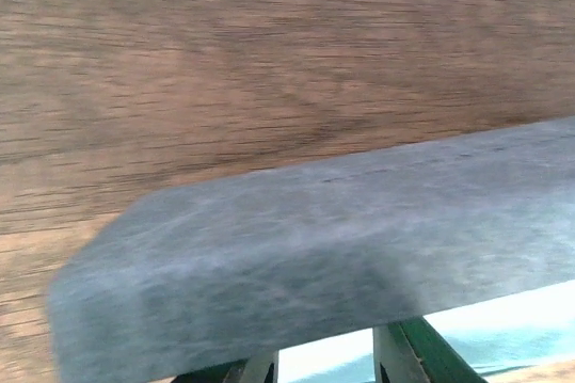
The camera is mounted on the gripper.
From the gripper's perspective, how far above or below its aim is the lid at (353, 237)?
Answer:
up 0.036 meters
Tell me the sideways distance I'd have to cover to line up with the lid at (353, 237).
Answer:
right 0.004 meters
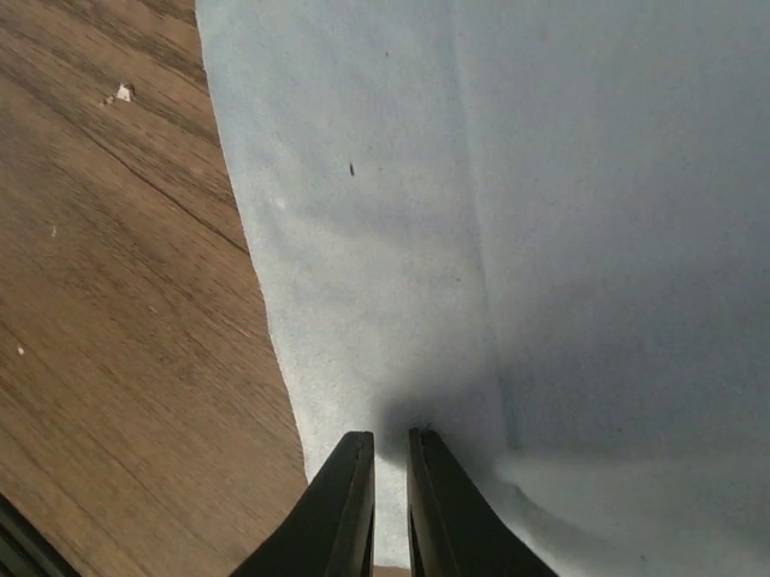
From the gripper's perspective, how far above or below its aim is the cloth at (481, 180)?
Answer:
up 0.055 meters
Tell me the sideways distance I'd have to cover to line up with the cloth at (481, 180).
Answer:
right 0.014 meters
